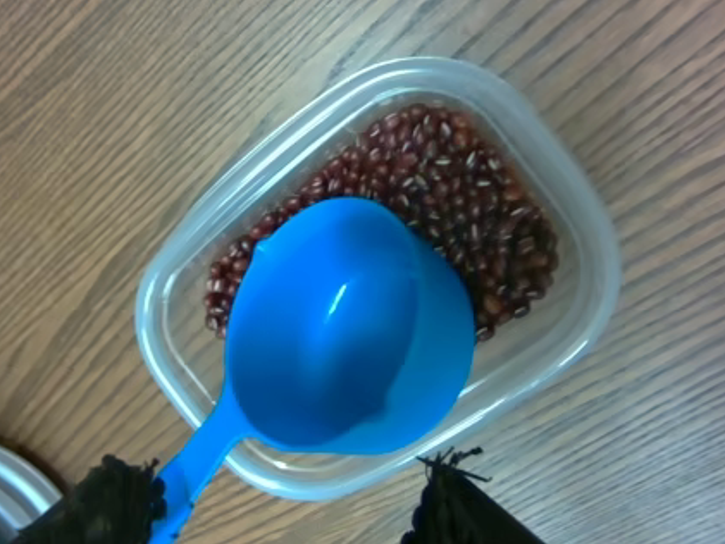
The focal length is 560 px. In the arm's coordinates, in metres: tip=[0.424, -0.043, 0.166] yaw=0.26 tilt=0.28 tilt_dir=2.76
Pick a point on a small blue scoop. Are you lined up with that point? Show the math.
Small blue scoop: at (350, 333)
Going straight down, the gripper lands at: (368, 288)
Gap right in the image ~ -0.006 m
Gap up in the image ~ -0.018 m
Image right, in the arm's axes = (cos(yaw), sin(yaw)) = (cos(0.26), sin(0.26)) = (0.966, 0.257)
Image up, in the arm's axes = (-sin(yaw), cos(yaw)) = (-0.257, 0.966)
Move = gap right * image right + gap up * image up = -0.006 * (0.966, 0.257) + (-0.018) * (-0.257, 0.966) = (-0.001, -0.019) m
New position = tip + move = (0.424, -0.043) + (-0.001, -0.019) = (0.423, -0.062) m
Distance to move = sqrt((-0.001)**2 + (-0.019)**2) = 0.019 m
Lined up (within 0.02 m)? 0.019 < 0.02, so yes
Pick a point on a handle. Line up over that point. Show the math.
Handle: at (193, 467)
Going straight down, the gripper lands at: (368, 288)
Gap right in the image ~ -0.057 m
Gap up in the image ~ -0.060 m
Image right, in the arm's axes = (cos(yaw), sin(yaw)) = (cos(0.26), sin(0.26)) = (0.966, 0.257)
Image up, in the arm's axes = (-sin(yaw), cos(yaw)) = (-0.257, 0.966)
Move = gap right * image right + gap up * image up = -0.057 * (0.966, 0.257) + (-0.060) * (-0.257, 0.966) = (-0.040, -0.073) m
New position = tip + move = (0.424, -0.043) + (-0.040, -0.073) = (0.384, -0.116) m
Distance to move = sqrt((-0.040)**2 + (-0.073)**2) = 0.083 m
Lined up before moving (within 0.02 m)? 0.083 >= 0.02, so no
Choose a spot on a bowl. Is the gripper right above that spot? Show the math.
Bowl: at (541, 341)
Going straight down, the gripper lands at: (368, 288)
Gap right in the image ~ 0.060 m
Gap up in the image ~ -0.007 m
Image right, in the arm's axes = (cos(yaw), sin(yaw)) = (cos(0.26), sin(0.26)) = (0.966, 0.257)
Image up, in the arm's axes = (-sin(yaw), cos(yaw)) = (-0.257, 0.966)
Move = gap right * image right + gap up * image up = 0.060 * (0.966, 0.257) + (-0.007) * (-0.257, 0.966) = (0.060, 0.009) m
New position = tip + move = (0.424, -0.043) + (0.060, 0.009) = (0.484, -0.034) m
Distance to move = sqrt(0.060**2 + 0.009**2) = 0.061 m
Lined up (within 0.02 m)? 0.061 >= 0.02, so no
